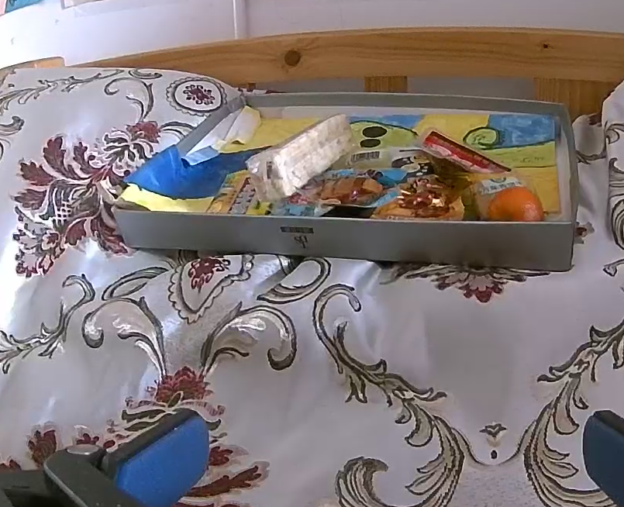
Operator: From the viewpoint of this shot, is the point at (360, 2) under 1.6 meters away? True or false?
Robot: true
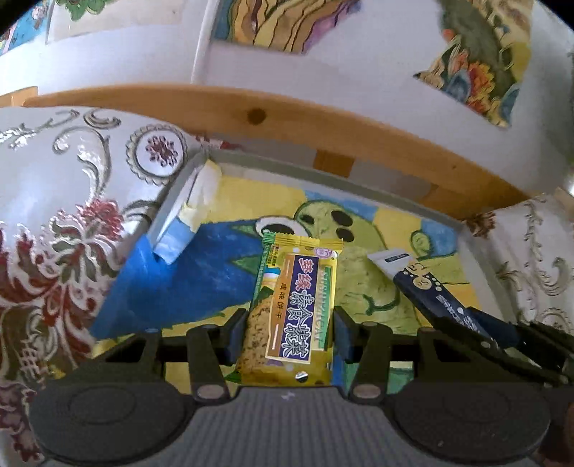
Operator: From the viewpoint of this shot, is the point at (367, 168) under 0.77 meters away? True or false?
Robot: true
